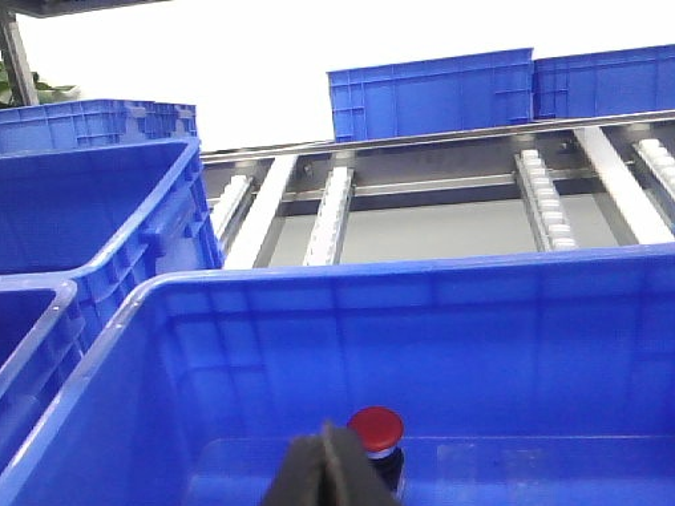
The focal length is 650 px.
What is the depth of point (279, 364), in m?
0.506
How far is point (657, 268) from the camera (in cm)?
42.2
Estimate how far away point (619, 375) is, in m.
0.469
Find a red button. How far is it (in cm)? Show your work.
Position in the image: (378, 425)
Edges: (364, 408), (393, 446)
Apparent span = sqrt((393 - 364)**2 + (446 - 408)**2) = 48 px
True span ~ 3.4 cm
Distance = focal length * true span / apparent span = 650 * 3.4 / 48 = 46.0 cm
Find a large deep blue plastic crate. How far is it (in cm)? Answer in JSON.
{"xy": [89, 122], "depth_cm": 156.2}
